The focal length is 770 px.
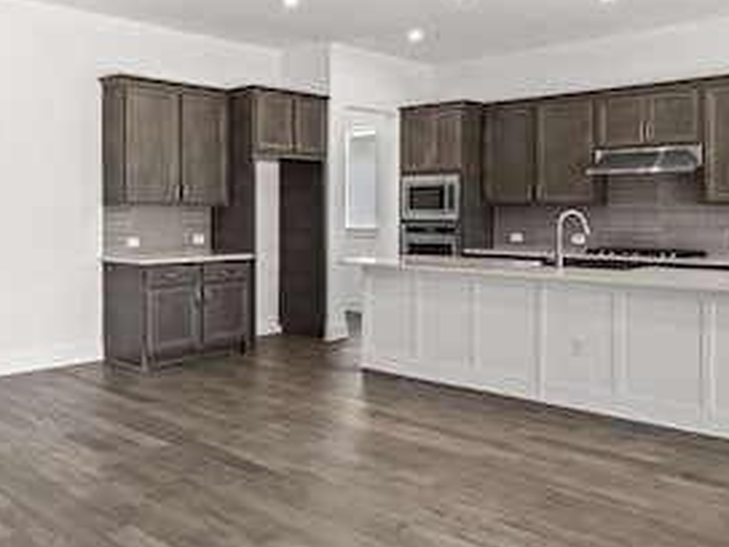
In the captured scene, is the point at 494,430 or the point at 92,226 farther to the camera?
the point at 92,226

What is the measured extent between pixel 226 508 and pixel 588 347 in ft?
8.72

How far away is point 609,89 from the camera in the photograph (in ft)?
23.6

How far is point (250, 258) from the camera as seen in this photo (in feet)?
22.2

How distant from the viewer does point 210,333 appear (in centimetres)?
646

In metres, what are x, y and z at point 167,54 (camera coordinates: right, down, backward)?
(-1.81, -2.00, -6.75)

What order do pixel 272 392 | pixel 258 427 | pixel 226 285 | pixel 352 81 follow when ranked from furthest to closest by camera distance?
1. pixel 352 81
2. pixel 226 285
3. pixel 272 392
4. pixel 258 427

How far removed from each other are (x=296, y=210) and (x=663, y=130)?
3.36 m

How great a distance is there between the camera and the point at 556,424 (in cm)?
474

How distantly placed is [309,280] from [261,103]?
5.90 feet

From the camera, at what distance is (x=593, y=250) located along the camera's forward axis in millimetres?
7524

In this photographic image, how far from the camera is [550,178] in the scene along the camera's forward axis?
7.64 m

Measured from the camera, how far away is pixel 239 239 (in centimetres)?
702

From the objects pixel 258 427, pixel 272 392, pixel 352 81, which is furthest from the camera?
pixel 352 81

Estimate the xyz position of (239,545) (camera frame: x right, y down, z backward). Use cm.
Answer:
(-49, 102, -296)

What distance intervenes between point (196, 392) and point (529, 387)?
7.26 feet

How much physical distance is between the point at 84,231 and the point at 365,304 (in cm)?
239

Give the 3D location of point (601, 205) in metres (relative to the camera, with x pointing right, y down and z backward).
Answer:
(2.15, -0.66, -7.52)

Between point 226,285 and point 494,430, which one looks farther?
point 226,285

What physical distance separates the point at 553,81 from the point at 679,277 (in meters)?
3.59

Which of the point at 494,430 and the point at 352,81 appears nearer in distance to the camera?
the point at 494,430

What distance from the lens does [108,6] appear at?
5.90 m

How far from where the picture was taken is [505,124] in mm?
7902
